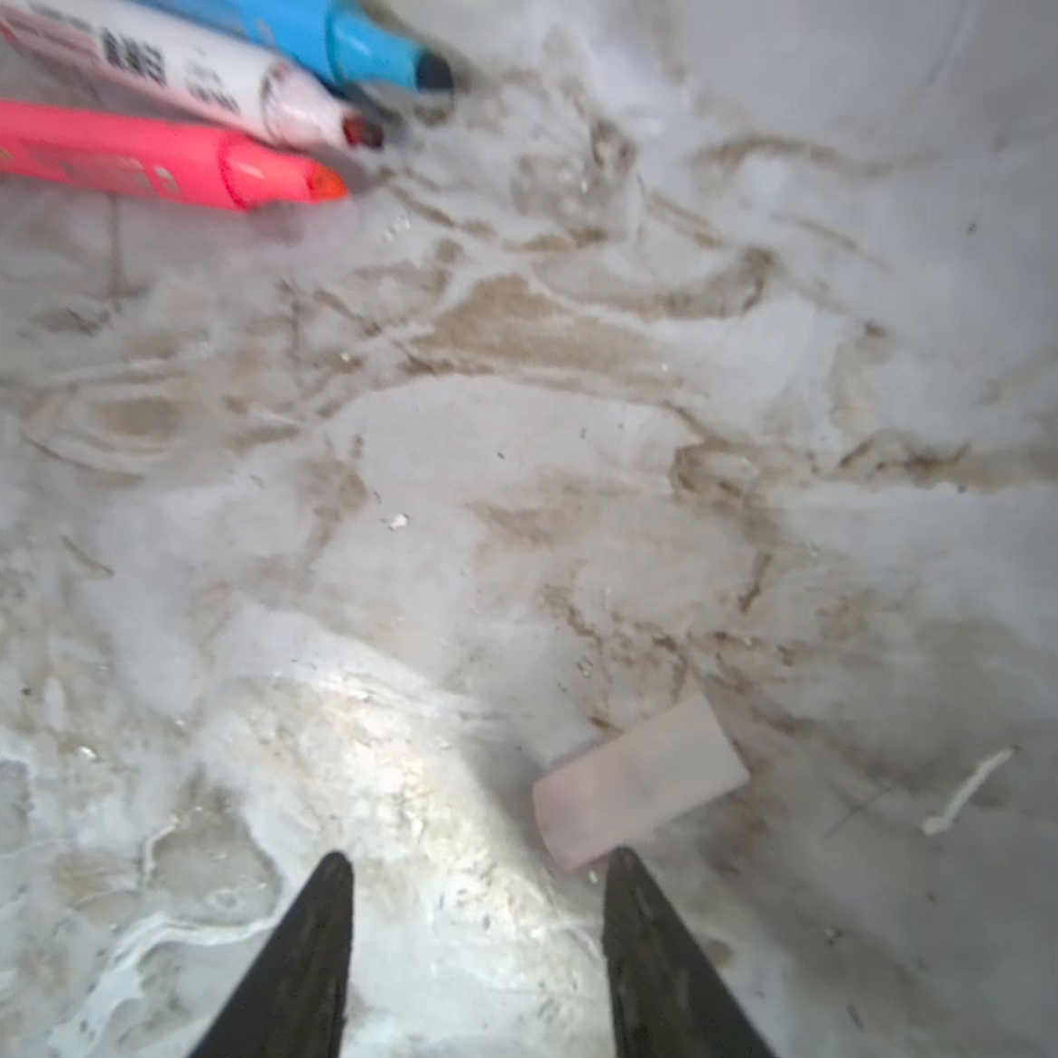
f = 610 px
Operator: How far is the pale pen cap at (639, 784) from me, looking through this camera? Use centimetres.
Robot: 11.5 centimetres
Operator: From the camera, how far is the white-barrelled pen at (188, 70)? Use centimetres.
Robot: 12.8 centimetres
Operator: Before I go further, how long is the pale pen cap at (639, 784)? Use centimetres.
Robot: 4.0 centimetres
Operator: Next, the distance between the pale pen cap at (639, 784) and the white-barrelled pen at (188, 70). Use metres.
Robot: 0.164 metres
